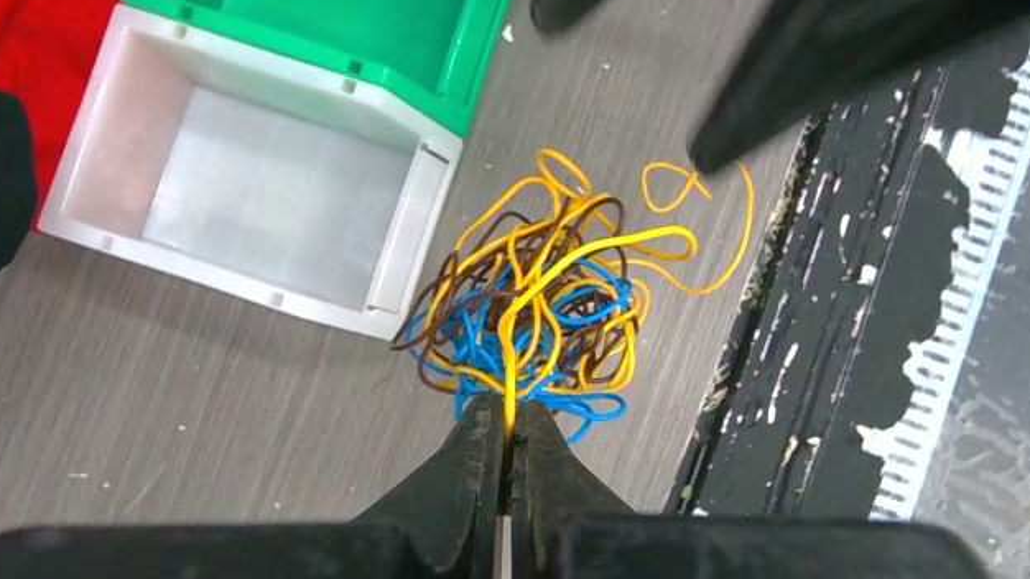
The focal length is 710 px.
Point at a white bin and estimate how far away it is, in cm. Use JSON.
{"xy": [255, 175], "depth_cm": 42.6}
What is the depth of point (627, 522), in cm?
3.5
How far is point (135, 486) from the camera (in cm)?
42.0
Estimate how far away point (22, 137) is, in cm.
29.2
